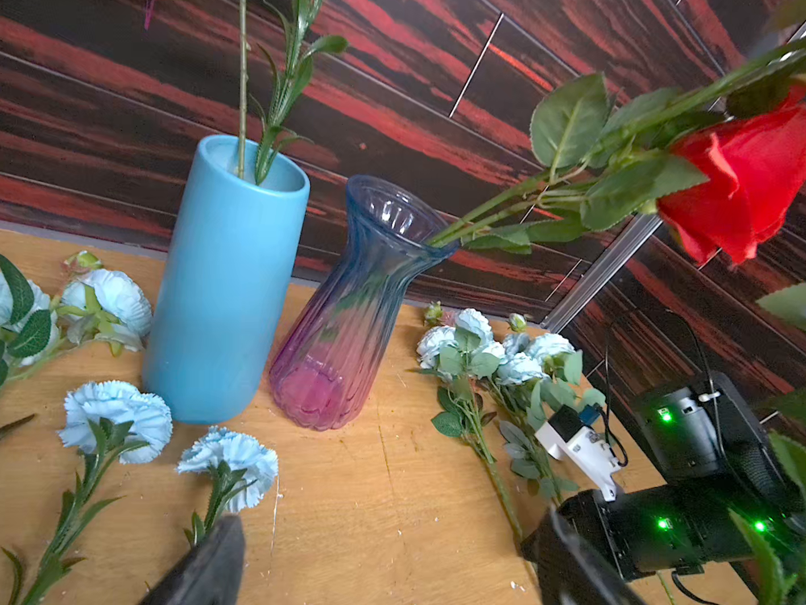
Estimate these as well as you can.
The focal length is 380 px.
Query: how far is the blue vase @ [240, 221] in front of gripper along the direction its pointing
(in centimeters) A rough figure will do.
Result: 17
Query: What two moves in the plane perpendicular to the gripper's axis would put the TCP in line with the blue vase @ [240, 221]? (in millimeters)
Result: left 86 / up 30
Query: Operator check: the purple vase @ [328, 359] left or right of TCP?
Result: left
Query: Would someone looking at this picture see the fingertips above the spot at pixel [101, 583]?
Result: yes
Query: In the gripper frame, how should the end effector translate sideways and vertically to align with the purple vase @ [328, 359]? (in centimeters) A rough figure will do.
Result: left 5 / down 10
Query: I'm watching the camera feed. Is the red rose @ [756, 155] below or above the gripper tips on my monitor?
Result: above
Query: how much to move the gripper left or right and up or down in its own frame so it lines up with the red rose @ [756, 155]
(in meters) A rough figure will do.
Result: right 0.16 / up 0.07
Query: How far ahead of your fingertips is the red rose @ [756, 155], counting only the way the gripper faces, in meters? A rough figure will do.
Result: 0.11
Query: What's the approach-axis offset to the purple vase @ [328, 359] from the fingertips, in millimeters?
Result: 223
